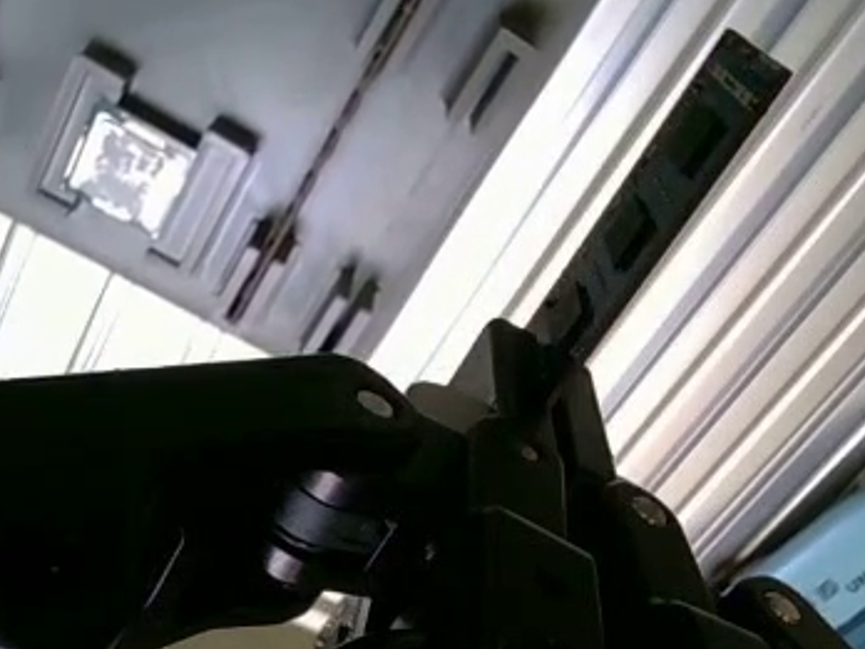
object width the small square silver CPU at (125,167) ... 4 centimetres.
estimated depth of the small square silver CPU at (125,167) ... 34 centimetres.
